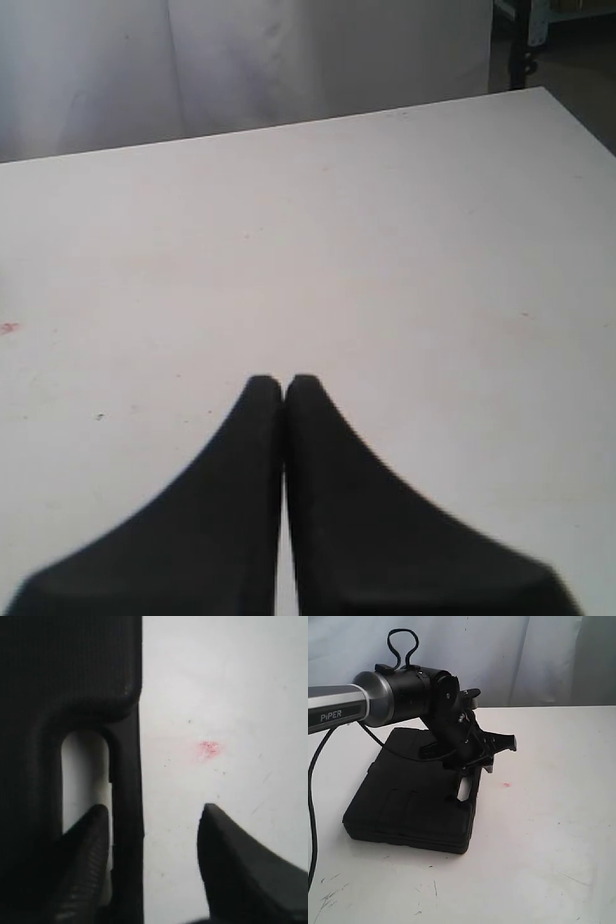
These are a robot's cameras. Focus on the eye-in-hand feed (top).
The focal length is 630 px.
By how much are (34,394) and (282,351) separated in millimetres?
155

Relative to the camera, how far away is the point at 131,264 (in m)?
0.49

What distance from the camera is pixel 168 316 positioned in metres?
0.43

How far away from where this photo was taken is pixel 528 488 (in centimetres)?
30.7

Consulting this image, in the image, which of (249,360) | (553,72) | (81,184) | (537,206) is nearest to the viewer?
(249,360)

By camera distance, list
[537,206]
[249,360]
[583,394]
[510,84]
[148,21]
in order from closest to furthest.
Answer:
[583,394]
[249,360]
[537,206]
[148,21]
[510,84]

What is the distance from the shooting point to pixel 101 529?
30.8cm

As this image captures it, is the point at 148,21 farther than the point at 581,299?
Yes

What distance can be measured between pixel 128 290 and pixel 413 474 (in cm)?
25.2

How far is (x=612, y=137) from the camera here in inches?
76.23

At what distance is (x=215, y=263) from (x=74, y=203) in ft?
0.62

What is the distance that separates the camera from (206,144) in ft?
2.16

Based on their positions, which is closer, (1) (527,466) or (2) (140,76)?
(1) (527,466)

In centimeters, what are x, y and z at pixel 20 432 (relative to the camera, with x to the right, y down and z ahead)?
(-16.5, 7.2, 36.0)

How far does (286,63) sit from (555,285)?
480 millimetres

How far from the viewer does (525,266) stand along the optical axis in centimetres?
44.0

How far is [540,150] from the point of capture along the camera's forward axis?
57.0 centimetres

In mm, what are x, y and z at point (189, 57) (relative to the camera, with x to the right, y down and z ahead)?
(-144, -304, 751)

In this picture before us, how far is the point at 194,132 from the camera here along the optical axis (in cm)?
80.5

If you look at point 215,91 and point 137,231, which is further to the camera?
point 215,91

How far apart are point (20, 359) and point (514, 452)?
12.08 inches

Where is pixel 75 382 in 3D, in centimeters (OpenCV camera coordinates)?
(-14.5, 4.6, 39.0)

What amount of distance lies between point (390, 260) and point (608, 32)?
2.73 meters
